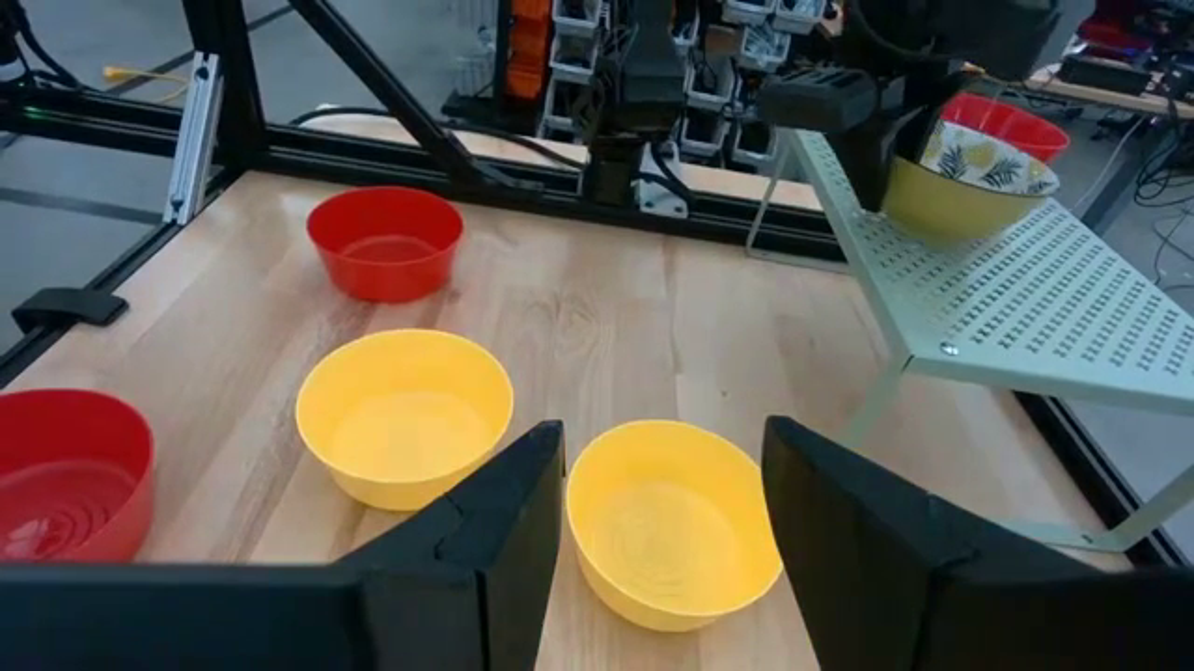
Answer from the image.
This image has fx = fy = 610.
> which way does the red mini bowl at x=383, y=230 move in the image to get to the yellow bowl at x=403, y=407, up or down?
down
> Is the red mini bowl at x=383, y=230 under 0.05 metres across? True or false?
false
